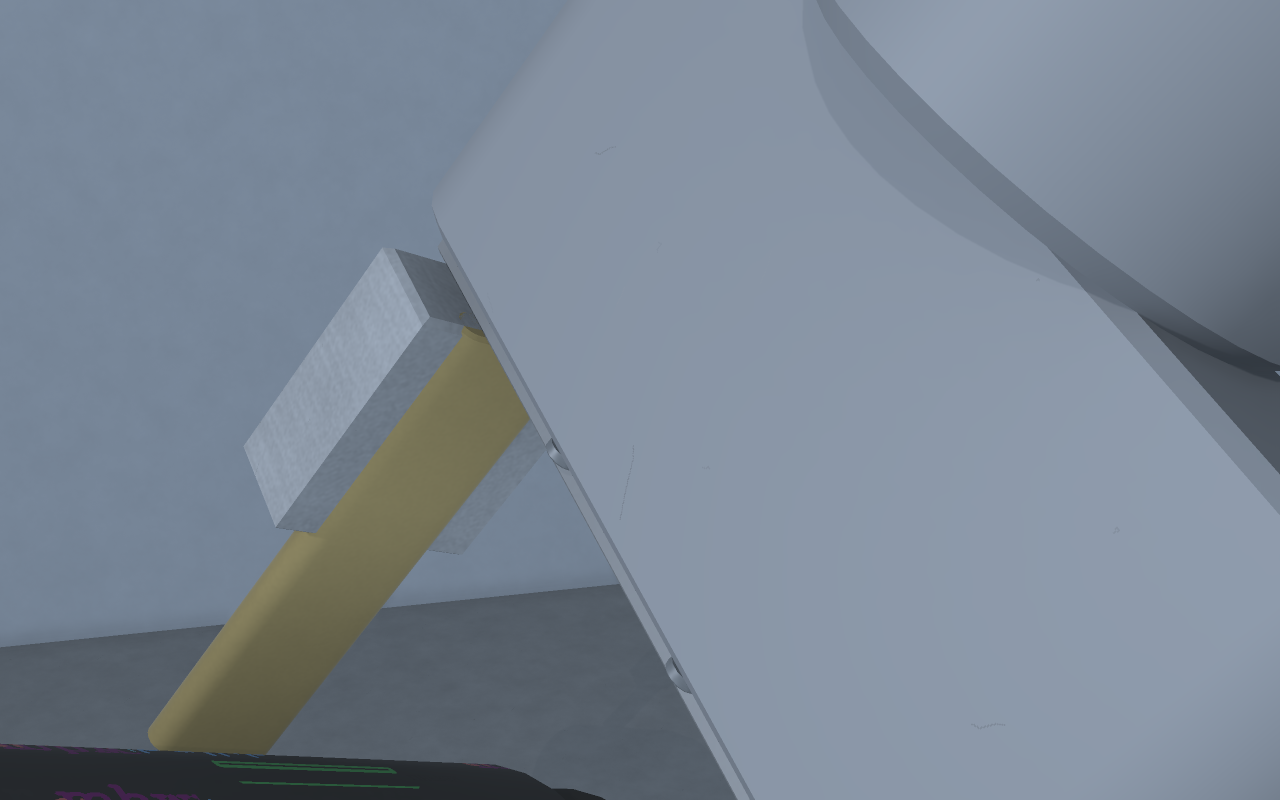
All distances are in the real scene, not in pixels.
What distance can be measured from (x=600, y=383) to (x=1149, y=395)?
70mm

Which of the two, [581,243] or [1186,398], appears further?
[581,243]

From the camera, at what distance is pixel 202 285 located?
3056mm

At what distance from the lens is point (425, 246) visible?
10.255ft

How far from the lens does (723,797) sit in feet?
8.824

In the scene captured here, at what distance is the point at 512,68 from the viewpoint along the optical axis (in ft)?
10.048

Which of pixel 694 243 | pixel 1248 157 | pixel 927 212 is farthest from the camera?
pixel 694 243

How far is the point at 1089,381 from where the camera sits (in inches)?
6.24

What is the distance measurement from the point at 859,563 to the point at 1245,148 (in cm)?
5.4

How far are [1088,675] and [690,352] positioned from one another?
6.1 centimetres

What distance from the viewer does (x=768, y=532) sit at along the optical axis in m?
0.182

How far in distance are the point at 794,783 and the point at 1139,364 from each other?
0.054 m

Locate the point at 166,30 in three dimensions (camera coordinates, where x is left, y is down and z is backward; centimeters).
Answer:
(78.1, -61.0, -291.1)

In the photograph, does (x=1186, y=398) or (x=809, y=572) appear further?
(x=809, y=572)

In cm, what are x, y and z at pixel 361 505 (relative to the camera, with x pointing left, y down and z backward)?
(3.9, 1.5, -24.7)

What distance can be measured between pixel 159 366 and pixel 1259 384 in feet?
10.011

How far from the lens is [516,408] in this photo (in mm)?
246

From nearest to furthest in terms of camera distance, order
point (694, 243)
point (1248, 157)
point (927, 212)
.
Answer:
point (1248, 157) < point (927, 212) < point (694, 243)

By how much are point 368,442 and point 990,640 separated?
4.17 inches

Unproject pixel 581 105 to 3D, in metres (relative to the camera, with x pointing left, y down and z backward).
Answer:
(0.007, -0.036, -0.216)

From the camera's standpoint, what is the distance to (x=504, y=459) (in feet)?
0.837

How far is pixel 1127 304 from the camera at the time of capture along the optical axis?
0.517ft
